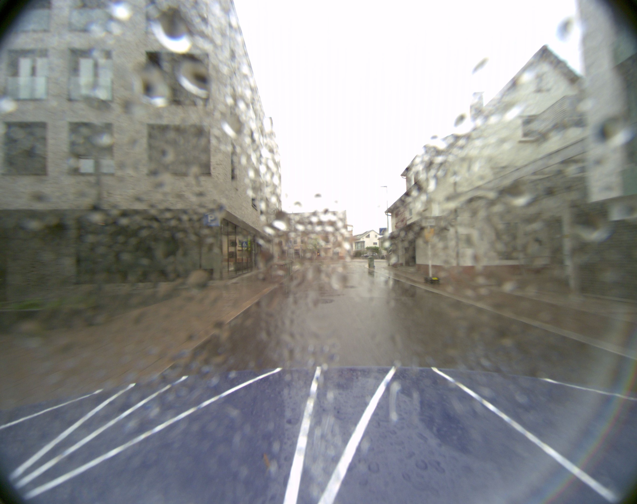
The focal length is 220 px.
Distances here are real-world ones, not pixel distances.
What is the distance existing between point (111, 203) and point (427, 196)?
53.8ft

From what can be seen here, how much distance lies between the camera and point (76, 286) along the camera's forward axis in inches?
462

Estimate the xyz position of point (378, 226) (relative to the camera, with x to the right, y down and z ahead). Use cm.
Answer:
(594, -287, 2265)

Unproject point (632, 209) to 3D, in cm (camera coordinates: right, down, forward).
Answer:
(672, -96, 480)

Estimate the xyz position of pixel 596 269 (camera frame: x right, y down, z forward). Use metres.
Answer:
(10.16, 0.53, 8.21)

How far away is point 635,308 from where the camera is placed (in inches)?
279

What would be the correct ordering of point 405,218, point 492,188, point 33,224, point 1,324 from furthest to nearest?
point 405,218
point 33,224
point 492,188
point 1,324

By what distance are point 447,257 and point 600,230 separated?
495 centimetres

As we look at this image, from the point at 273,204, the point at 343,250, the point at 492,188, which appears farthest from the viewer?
the point at 343,250

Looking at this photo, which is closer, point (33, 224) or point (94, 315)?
point (94, 315)

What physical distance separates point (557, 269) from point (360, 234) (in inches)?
2779

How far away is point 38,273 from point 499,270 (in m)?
23.0

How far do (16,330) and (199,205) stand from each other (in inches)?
263

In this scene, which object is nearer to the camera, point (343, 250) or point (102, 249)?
point (102, 249)

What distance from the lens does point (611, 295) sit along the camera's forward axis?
25.6 ft

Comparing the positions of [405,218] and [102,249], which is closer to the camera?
[102,249]

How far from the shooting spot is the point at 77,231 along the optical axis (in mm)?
11871

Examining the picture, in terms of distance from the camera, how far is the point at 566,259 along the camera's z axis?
9196 millimetres

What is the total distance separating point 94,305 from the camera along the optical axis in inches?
191

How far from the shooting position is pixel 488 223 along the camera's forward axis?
10428 millimetres

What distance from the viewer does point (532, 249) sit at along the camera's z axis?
10.2 m

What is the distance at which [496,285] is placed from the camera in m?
9.73

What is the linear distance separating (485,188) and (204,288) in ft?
43.1
